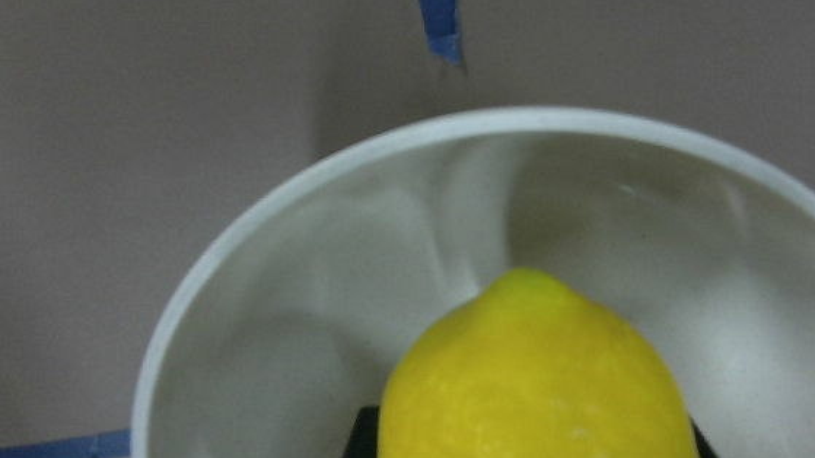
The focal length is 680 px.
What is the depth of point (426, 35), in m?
0.171
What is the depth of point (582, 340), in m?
0.128
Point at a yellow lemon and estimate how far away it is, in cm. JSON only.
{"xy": [535, 422], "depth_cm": 11.5}
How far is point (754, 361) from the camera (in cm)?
19.8
